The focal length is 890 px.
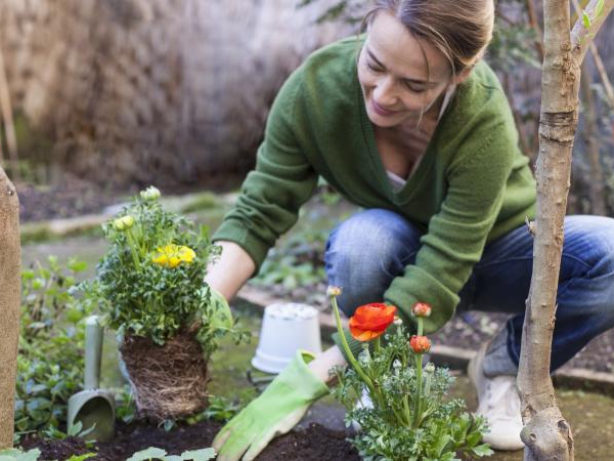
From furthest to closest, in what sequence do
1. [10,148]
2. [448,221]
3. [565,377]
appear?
[10,148] > [565,377] > [448,221]

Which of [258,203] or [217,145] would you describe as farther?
[217,145]

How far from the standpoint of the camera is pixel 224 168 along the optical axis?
5590 mm

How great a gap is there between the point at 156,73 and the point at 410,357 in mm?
3885

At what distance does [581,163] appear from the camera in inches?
133

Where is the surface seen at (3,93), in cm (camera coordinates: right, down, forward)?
(-182, -82, 531)

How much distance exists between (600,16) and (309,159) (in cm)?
96

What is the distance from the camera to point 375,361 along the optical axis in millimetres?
1648

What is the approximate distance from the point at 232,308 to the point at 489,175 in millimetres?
1467

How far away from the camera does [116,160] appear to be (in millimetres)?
5423

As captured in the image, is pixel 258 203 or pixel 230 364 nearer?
pixel 258 203

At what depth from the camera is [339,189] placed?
7.59 ft

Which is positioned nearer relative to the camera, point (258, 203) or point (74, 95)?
point (258, 203)

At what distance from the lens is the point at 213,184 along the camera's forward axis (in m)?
5.57

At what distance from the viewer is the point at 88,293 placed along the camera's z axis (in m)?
1.86

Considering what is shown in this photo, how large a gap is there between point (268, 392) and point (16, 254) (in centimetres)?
62

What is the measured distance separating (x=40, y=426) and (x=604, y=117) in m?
2.25

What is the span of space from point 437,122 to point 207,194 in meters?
3.08

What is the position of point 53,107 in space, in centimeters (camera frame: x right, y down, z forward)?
(-155, -76, 543)

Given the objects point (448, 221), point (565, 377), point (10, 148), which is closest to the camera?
point (448, 221)

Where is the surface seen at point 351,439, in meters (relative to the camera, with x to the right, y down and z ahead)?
(0.09, 0.40, 1.70)

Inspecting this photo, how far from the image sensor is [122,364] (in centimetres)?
198

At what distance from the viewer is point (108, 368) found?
8.24 ft
